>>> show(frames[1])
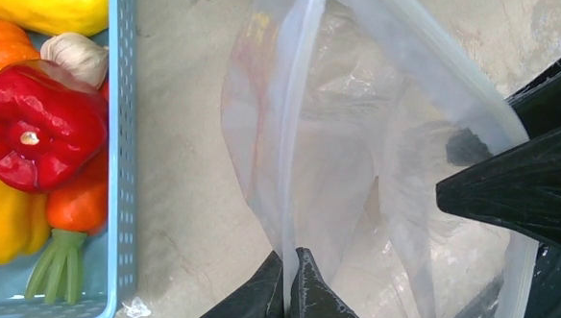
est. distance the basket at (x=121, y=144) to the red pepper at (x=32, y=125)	5.7 cm
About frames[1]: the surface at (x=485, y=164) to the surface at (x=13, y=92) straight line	24.6 cm
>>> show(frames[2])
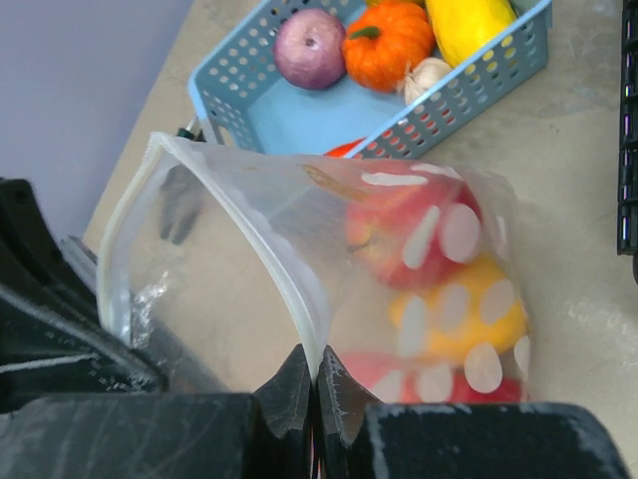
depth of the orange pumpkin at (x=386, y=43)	37.9 cm
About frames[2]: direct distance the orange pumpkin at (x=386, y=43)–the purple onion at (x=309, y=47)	8.2 cm
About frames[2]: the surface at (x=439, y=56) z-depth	39.0 cm
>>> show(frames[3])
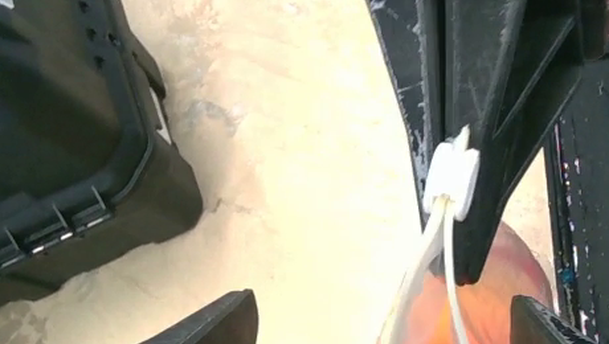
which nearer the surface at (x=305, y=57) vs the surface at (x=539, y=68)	The surface at (x=539, y=68)
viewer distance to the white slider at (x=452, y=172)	13.6 cm
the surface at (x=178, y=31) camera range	55.0 cm
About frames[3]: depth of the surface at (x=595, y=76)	41.2 cm
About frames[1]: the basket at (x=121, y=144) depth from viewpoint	29.5 cm
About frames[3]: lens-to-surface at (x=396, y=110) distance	45.5 cm
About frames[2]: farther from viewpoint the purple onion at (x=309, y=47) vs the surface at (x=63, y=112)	The surface at (x=63, y=112)
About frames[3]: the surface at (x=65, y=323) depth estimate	46.6 cm
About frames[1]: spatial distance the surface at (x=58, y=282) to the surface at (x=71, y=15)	19.3 cm
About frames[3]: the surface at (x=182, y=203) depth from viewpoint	43.5 cm
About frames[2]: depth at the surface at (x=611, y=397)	28.7 cm
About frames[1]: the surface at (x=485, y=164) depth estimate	13.1 cm
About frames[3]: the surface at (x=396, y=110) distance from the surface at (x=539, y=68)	30.9 cm
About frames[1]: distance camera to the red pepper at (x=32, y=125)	25.0 cm
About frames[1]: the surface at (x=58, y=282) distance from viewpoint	29.2 cm
